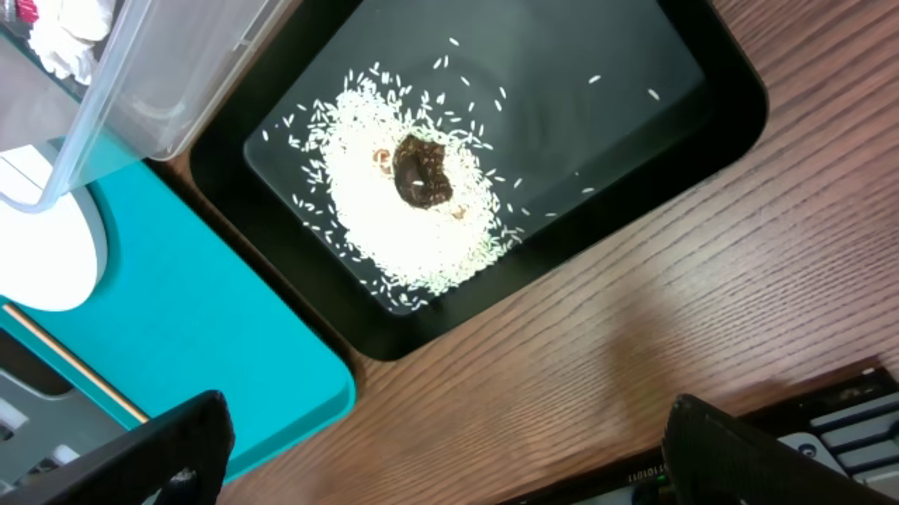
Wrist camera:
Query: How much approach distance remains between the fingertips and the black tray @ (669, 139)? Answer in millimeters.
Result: 173 millimeters
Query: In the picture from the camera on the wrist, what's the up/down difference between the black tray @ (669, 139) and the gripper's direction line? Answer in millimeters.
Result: 25 millimeters up
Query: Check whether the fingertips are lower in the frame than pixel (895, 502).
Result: no
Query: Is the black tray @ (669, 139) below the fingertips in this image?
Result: no
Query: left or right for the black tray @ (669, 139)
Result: right
